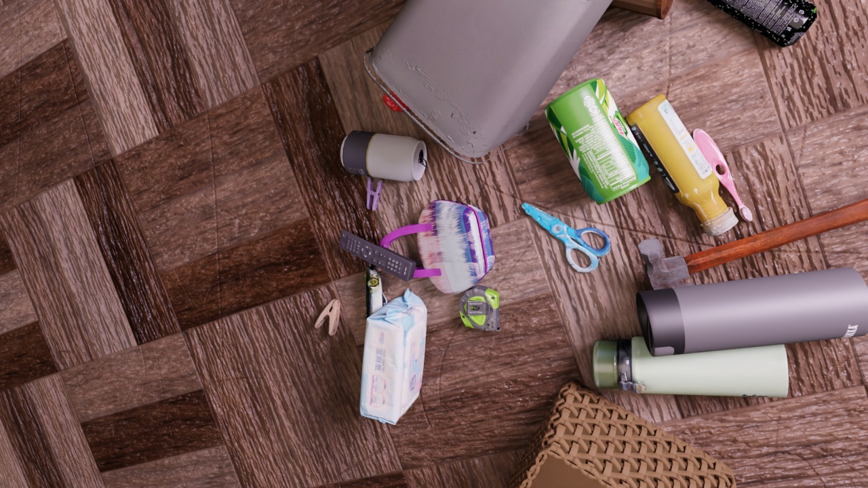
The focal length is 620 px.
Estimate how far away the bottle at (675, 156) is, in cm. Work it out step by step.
Edge pixels: (643, 105), (726, 232)
Real size parallel to the image plane ≈ 18.9 cm
Size in the image = √((726 - 643)² + (232 - 105)²) = 152 px
Depth = focal length · real size / size in the image = 620 · 18.9 / 152 = 77.1 cm
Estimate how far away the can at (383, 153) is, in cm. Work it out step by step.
Edge pixels: (340, 151), (427, 161)
Real size parallel to the image plane ≈ 12.7 cm
Size in the image = √((427 - 340)² + (161 - 151)²) = 88 px
Depth = focal length · real size / size in the image = 620 · 12.7 / 88 = 89.5 cm
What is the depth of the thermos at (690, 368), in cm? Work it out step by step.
Edge pixels: (592, 362), (788, 371)
Real size parallel to the image plane ≈ 25.5 cm
Size in the image = √((788 - 592)² + (371 - 362)²) = 196 px
Depth = focal length · real size / size in the image = 620 · 25.5 / 196 = 80.7 cm
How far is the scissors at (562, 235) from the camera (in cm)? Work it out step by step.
Edge pixels: (522, 208), (610, 240)
Real size parallel to the image plane ≈ 13.0 cm
Size in the image = √((610 - 522)² + (240 - 208)²) = 94 px
Depth = focal length · real size / size in the image = 620 · 13.0 / 94 = 85.7 cm
